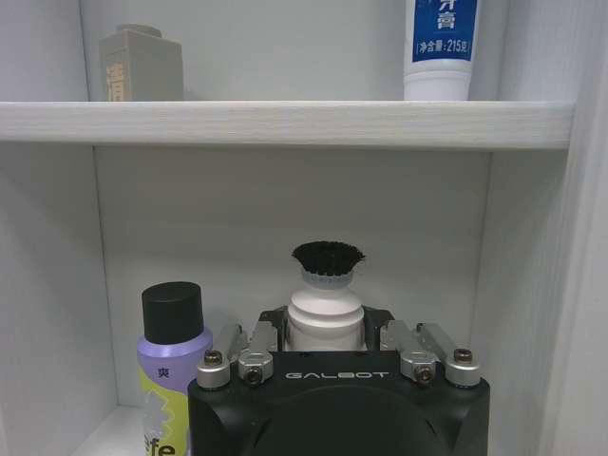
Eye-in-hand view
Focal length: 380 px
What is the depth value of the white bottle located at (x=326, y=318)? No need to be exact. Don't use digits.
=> Eighteen centimetres.
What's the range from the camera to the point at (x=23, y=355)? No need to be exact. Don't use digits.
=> Twenty-one centimetres.
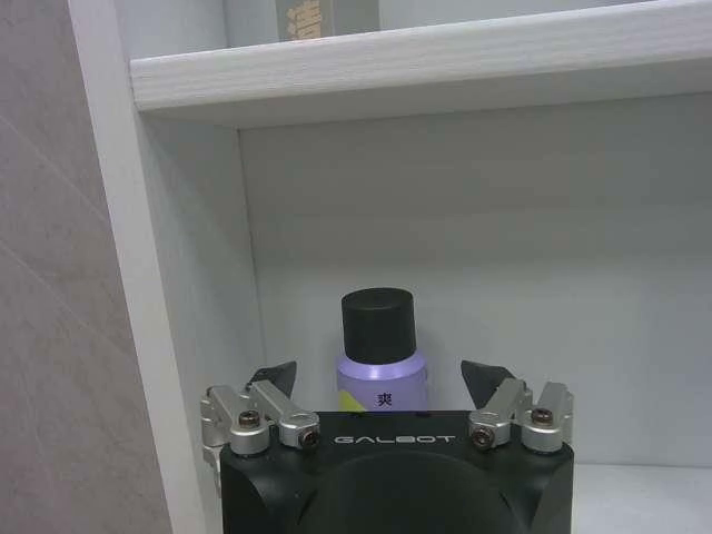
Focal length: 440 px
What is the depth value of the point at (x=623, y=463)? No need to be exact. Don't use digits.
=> Twenty-six centimetres.
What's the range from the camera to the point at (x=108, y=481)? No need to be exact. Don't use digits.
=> Thirty-two centimetres.
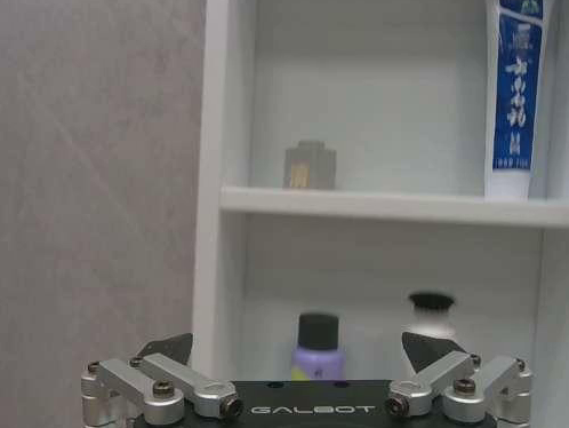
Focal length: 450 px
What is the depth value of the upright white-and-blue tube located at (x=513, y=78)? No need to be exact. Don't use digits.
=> Thirty-six centimetres.
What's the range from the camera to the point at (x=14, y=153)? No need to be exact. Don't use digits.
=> Forty-seven centimetres.
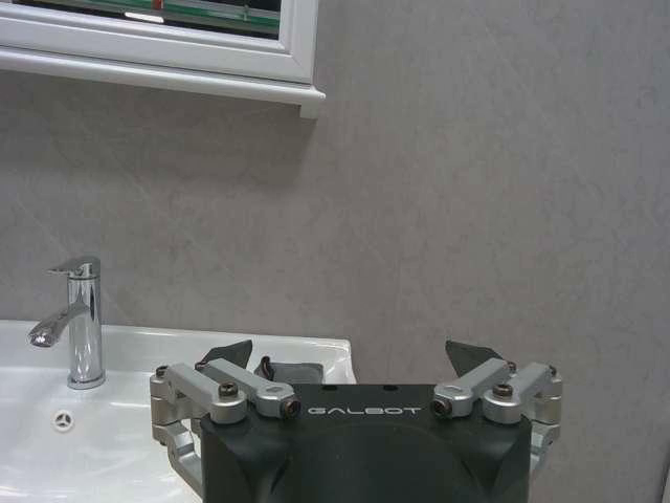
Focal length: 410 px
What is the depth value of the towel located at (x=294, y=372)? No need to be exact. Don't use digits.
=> Sixty centimetres.
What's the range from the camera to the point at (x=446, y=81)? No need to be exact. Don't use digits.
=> Sixty-six centimetres.
